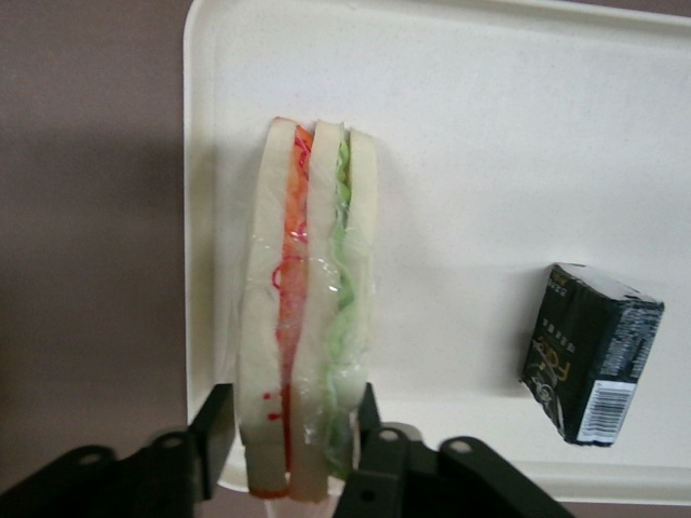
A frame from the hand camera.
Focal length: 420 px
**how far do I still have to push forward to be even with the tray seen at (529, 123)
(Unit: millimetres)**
The axial distance from the jaws to the tray seen at (529, 123) is 58 millimetres.

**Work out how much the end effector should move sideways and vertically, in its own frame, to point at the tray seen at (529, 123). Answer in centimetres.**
To center the tray seen at (529, 123) on the tool axis, the gripper moves 10.0 centimetres to the right and 11.3 centimetres up.

